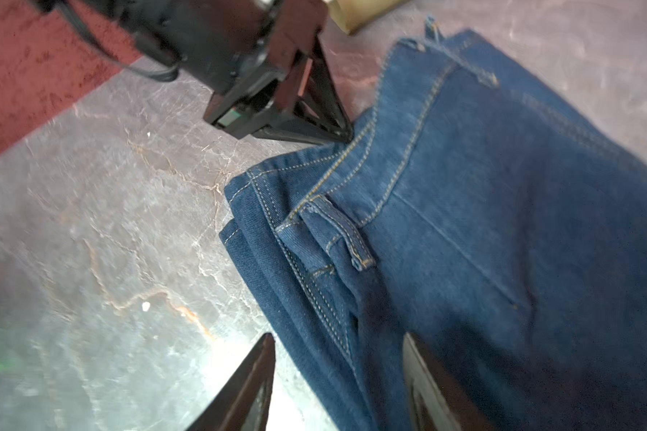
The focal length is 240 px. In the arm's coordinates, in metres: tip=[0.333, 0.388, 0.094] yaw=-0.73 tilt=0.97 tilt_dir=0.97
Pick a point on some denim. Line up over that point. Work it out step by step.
Denim: pixel (482, 229)
Where the gripper would land: (352, 349)
Offset right in the picture ≈ 0.077 m
Offset up in the picture ≈ 0.055 m
Picture right, in the arm's axes = (cos(yaw), sin(yaw)) = (cos(-0.73), sin(-0.73)) = (0.745, -0.667)
Picture up, in the arm's axes = (-sin(yaw), cos(yaw)) = (0.667, 0.745)
Move = offset right · picture right + offset up · picture up = 0.077 · (0.745, -0.667) + 0.055 · (0.667, 0.745) = (0.094, -0.010) m
Goal = tip + move = (0.333, 0.388) + (0.094, -0.010) = (0.427, 0.378) m
Distance to move = √(0.094² + (-0.010)²) = 0.095 m
Lined up before the move (within 0.02 m)? 0.095 ≥ 0.02, so no
